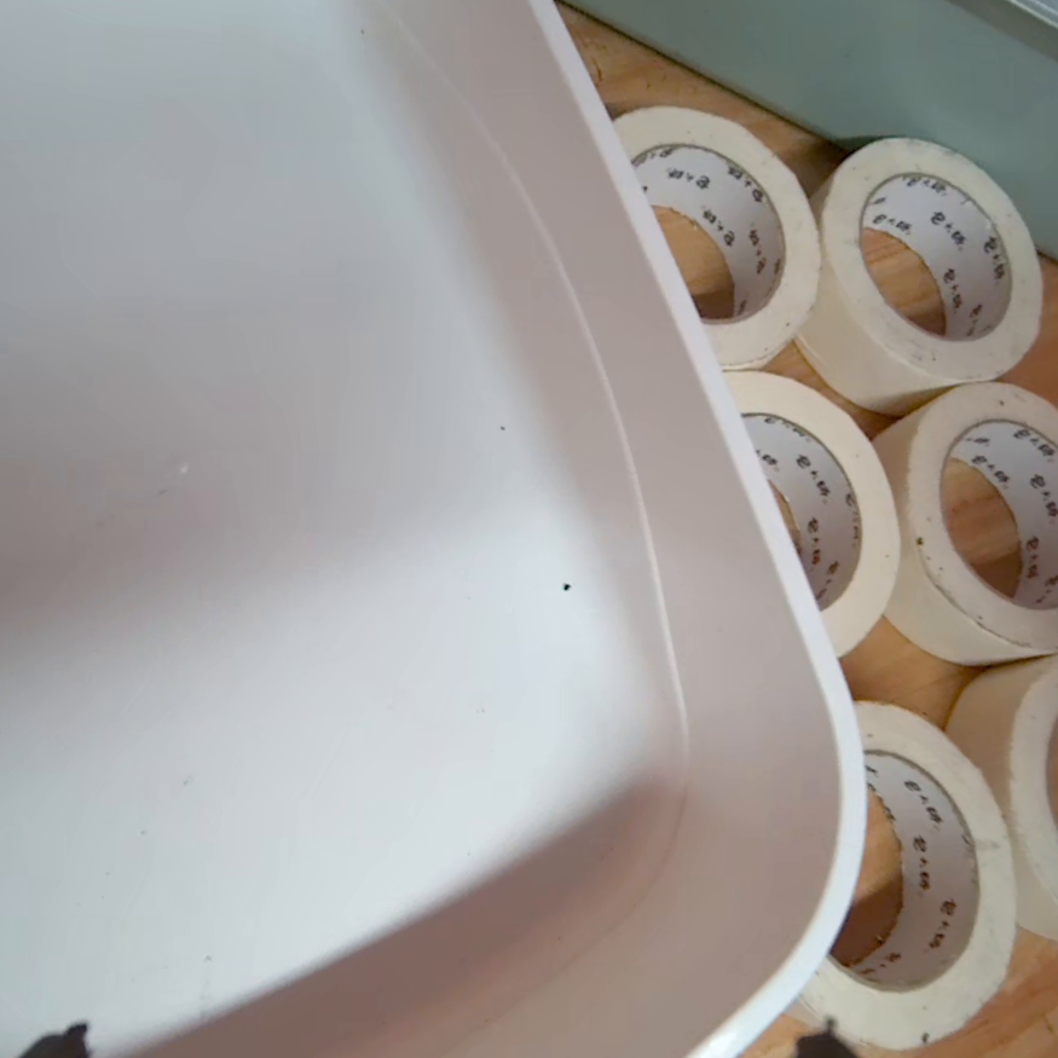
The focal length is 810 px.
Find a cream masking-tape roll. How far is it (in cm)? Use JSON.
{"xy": [709, 173], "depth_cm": 36.0}
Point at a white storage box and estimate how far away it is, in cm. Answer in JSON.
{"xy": [104, 582], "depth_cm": 29.0}
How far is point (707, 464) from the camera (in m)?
0.27
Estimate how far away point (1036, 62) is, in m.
0.32
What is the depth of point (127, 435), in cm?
30.2
